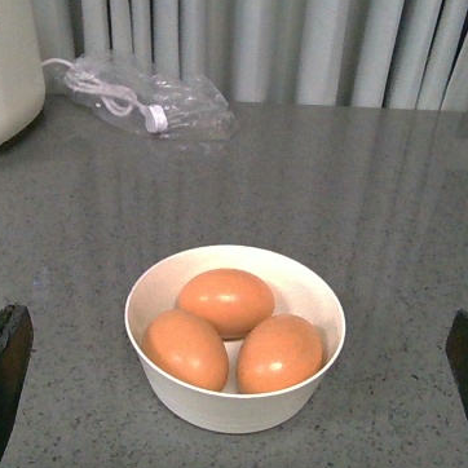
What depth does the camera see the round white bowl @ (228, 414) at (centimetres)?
roughly 24.7 cm
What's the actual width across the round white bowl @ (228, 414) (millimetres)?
roughly 116 mm
